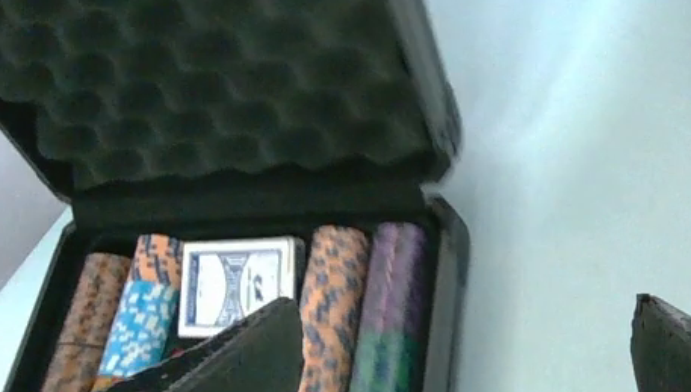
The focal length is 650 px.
Estimate the camera's range to the surface at (504, 241).
1) 422 millimeters 2) 215 millimeters
-> 1
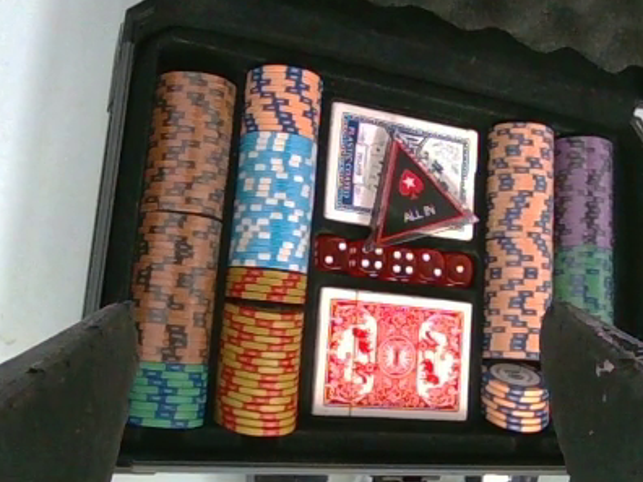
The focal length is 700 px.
Estimate the camera's range to the surface at (406, 219).
1) 377 millimeters 2) 246 millimeters
-> 1
